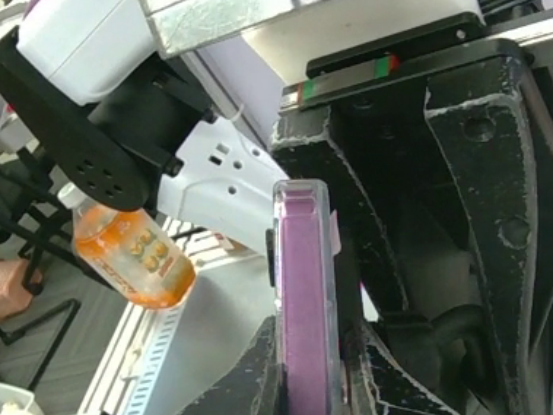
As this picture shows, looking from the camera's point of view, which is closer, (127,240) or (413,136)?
(413,136)

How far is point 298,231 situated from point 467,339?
10.1cm

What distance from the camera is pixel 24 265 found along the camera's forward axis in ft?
10.071

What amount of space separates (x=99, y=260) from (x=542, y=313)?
2.244ft

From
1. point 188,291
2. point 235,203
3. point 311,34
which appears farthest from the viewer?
point 188,291

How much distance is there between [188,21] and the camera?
0.133m

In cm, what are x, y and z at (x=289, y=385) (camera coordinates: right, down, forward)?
(0.2, 3.0, 10.6)

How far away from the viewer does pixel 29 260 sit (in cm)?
312.8

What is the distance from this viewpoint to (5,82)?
371 millimetres

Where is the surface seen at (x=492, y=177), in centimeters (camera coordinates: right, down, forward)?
(5.4, -0.7, 15.4)

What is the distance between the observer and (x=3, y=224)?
2.696 m

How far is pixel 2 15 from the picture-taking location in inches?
22.39

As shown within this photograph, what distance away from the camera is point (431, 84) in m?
0.151

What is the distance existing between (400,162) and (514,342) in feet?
0.198

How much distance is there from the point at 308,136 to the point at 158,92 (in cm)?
25.9

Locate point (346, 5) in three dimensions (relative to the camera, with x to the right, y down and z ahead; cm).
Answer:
(1.8, -5.0, 15.9)

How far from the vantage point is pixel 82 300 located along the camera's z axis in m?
2.712

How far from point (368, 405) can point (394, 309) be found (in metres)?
0.104

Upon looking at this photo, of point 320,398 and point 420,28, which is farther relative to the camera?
point 420,28

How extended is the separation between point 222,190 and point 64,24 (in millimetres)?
128

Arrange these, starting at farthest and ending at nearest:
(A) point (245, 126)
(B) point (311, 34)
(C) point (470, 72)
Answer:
(A) point (245, 126), (B) point (311, 34), (C) point (470, 72)

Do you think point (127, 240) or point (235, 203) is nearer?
point (235, 203)

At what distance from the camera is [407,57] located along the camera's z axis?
16.7 cm
